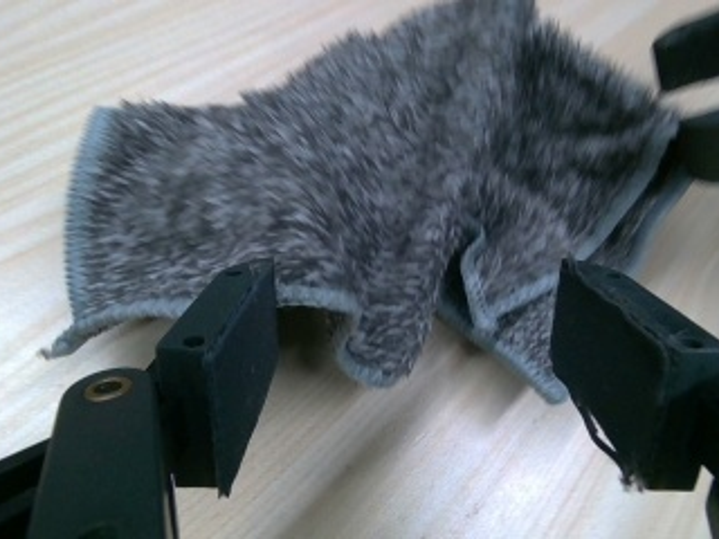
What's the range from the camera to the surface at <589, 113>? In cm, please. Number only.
16.7
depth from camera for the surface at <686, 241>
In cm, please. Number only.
21.5
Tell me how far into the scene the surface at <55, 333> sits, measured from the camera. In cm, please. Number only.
14.7
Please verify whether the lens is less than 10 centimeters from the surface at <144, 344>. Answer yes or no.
No
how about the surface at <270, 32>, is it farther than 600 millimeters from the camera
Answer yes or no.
No
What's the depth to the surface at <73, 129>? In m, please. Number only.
0.185
